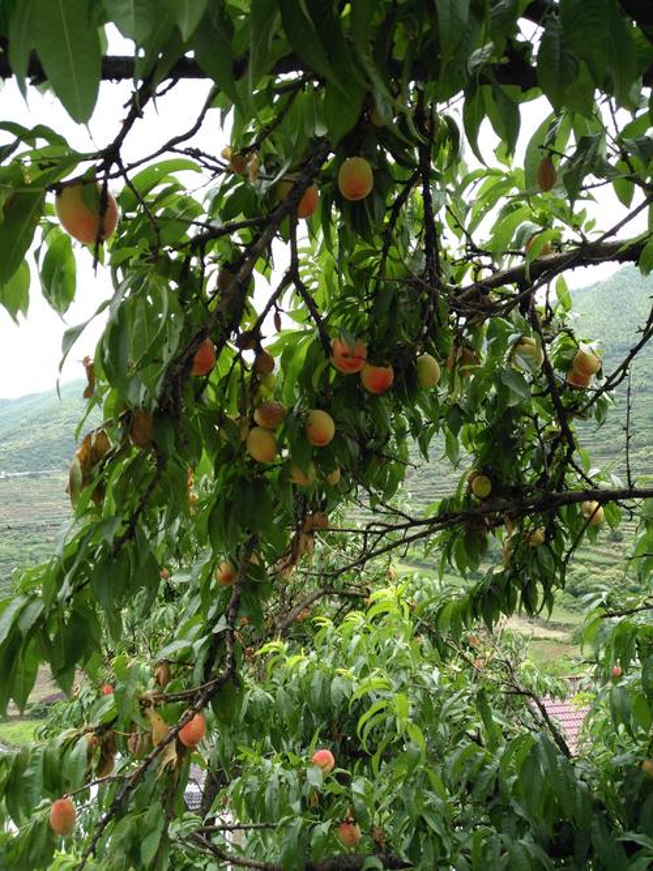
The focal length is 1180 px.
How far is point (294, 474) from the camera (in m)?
1.56
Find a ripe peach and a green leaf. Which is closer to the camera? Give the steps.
Ripe peach: at (85, 212), depth ≈ 114.0 cm
Green leaf: at (555, 63), depth ≈ 102.1 cm
Compare the depths: 102.1 < 114.0
Answer: green leaf
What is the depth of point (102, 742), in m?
1.59
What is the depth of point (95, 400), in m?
1.39
